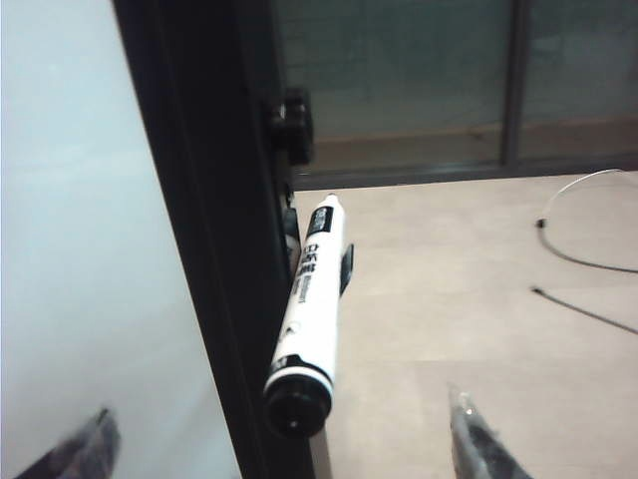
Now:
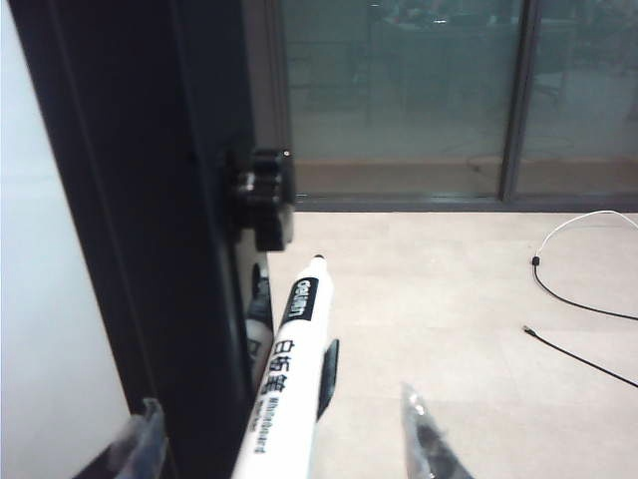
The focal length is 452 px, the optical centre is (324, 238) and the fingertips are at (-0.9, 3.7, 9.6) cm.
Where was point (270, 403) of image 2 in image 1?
[305, 278]
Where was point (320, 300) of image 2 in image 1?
[335, 221]
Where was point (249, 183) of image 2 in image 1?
[282, 113]
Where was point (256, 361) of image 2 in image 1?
[291, 258]
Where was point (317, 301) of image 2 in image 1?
[333, 221]
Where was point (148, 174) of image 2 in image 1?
[214, 106]
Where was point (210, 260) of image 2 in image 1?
[258, 169]
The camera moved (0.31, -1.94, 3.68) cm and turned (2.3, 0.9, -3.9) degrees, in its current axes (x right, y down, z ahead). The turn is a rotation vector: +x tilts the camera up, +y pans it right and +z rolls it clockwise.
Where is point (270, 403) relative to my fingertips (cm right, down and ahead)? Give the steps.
In image 1: (305, 278)
Lens distortion: small
Corrected for the turn = (305, 278) rotated by (-2.3, -0.9, 3.9) degrees = (294, 295)
Disparity in y = 295 - 403 = -108 px
Pixels from centre = 295 - 238 = 57 px
Depth = (focal length * move down - pixels from centre * move ahead) / disparity = (452 * (-1.94) - 57 * 3.68) / (-108) = (-876.88 - 209.76) / (-108) = -1086.64 / (-108) = 10.1 cm
Right of the camera = (x - centre x) * depth / focal length = (270 - 324) * 10.1 / 452 = -1.2 cm
Down from the camera = (y - centre y) * depth / focal length = (403 - 238) * 10.1 / 452 = 3.7 cm
From the fingertips = (right, down, depth) - fingertips = (-1.2, 3.7, 10.1) - (-0.9, 3.7, 9.6) = (-0.3, 0.0, 0.5) cm
Between the fingers? yes
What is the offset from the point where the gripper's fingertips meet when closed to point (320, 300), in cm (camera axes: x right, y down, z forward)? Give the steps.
In image 1: (335, 221)
Lens distortion: small
Corrected for the turn = (335, 221) rotated by (-2.3, -0.9, 3.9) degrees = (328, 240)
Disparity in y = 240 - 300 = -60 px
Pixels from centre = 240 - 238 = 2 px
Depth = (focal length * move down - pixels from centre * move ahead) / disparity = (452 * (-1.94) - 2 * 3.68) / (-60) = (-876.88 - 7.36) / (-60) = -884.24 / (-60) = 14.7 cm
Right of the camera = (x - centre x) * depth / focal length = (320 - 324) * 14.7 / 452 = -0.1 cm
Down from the camera = (y - centre y) * depth / focal length = (300 - 238) * 14.7 / 452 = 2.0 cm
From the fingertips = (right, down, depth) - fingertips = (-0.1, 2.0, 14.7) - (-0.9, 3.7, 9.6) = (0.8, -1.7, 5.1) cm
Between the fingers? no
